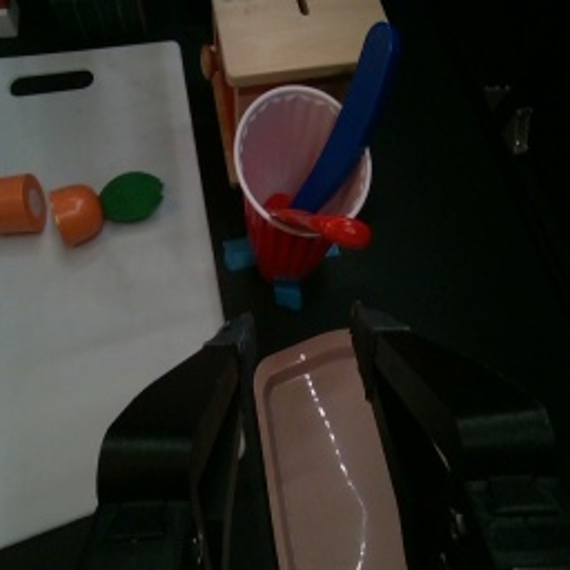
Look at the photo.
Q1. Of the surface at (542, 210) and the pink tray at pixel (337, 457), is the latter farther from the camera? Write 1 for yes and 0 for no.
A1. 0

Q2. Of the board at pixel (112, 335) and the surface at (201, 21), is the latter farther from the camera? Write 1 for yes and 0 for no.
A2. 1

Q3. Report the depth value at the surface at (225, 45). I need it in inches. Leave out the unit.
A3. 11.2

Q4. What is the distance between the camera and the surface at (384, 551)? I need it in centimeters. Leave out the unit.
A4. 25.6

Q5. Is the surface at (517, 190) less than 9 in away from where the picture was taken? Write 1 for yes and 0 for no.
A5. 0

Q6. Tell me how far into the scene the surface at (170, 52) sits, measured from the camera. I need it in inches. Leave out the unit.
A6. 15.6

